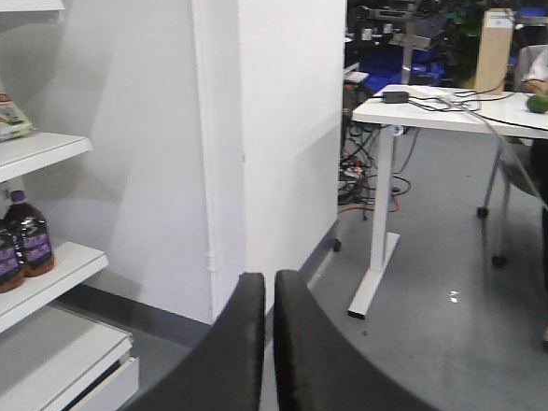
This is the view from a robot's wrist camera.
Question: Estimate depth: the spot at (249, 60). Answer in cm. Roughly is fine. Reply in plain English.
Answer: Along the camera's viewing axis, the spot at (249, 60) is 112 cm out.

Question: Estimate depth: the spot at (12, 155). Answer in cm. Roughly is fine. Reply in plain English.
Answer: Along the camera's viewing axis, the spot at (12, 155) is 99 cm out.

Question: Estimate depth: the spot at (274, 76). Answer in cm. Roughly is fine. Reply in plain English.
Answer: Along the camera's viewing axis, the spot at (274, 76) is 127 cm out.

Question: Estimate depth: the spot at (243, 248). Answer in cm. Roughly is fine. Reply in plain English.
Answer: Along the camera's viewing axis, the spot at (243, 248) is 128 cm out.

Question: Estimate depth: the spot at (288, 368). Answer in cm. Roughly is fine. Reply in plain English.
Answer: Along the camera's viewing axis, the spot at (288, 368) is 8 cm out.

